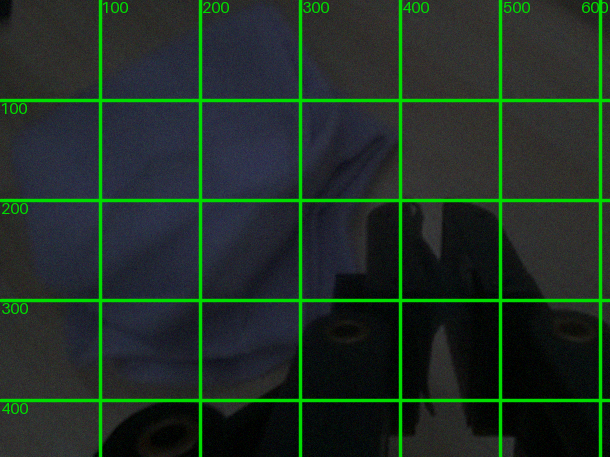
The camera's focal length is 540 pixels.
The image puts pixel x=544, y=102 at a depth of 157 millimetres.
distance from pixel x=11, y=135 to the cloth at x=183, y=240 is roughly 94 millimetres
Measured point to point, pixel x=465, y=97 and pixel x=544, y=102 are 24 millimetres apart.
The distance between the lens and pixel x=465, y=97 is 163 millimetres.
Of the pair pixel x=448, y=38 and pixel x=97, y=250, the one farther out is pixel x=448, y=38.
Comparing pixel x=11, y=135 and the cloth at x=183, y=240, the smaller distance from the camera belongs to the cloth at x=183, y=240.
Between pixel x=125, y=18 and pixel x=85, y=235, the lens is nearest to pixel x=85, y=235.
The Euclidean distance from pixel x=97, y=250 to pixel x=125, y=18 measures 106 millimetres.
